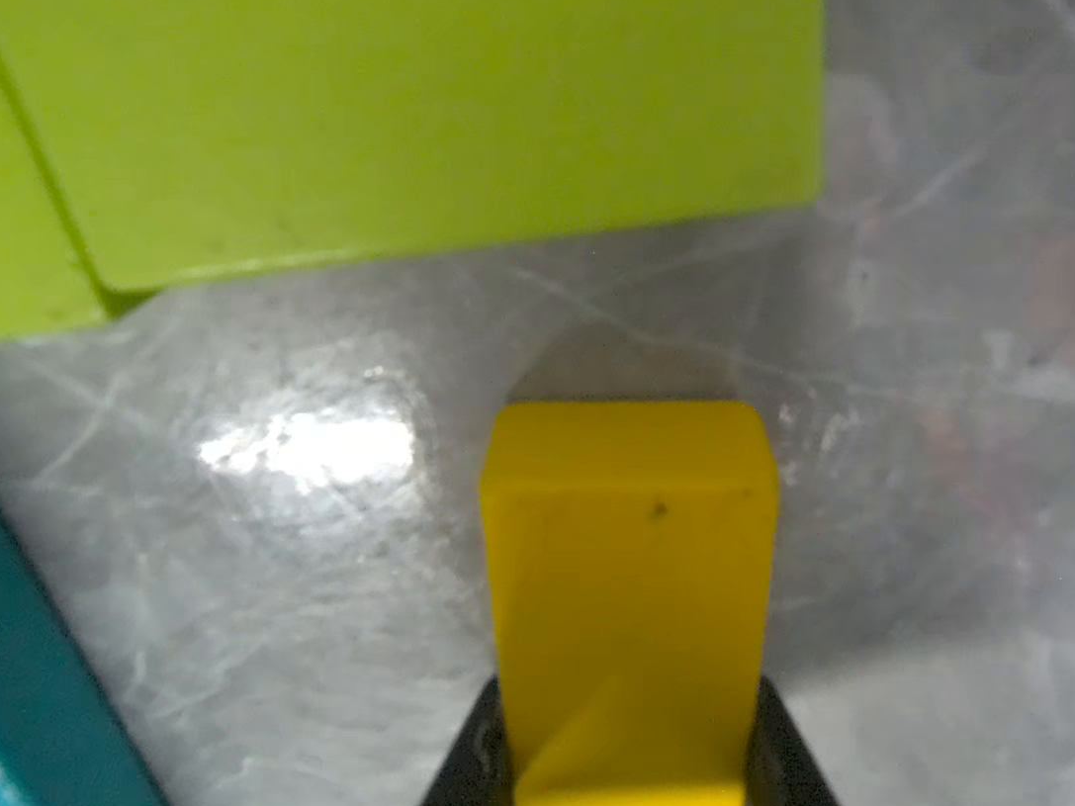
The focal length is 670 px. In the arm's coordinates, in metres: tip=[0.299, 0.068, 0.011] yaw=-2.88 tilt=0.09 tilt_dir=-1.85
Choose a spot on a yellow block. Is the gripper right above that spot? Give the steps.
Yellow block: pixel (633, 560)
Spot straight below the gripper: (605, 718)
Offset right in the picture ≈ 0.002 m
Offset up in the picture ≈ 0.037 m
Picture right, in the arm's axes = (cos(yaw), sin(yaw)) = (cos(-2.88), sin(-2.88)) = (-0.966, -0.259)
Picture up, in the arm's axes = (-sin(yaw), cos(yaw)) = (0.259, -0.966)
Move = offset right × picture right + offset up × picture up = 0.002 × (-0.966, -0.259) + 0.037 × (0.259, -0.966) = (0.008, -0.036) m
Goal = tip + move = (0.299, 0.068) + (0.008, -0.036) = (0.307, 0.032) m
Distance to move = √(0.008² + (-0.036)²) = 0.037 m
Lined up (within 0.02 m)? 0.037 ≥ 0.02, so no
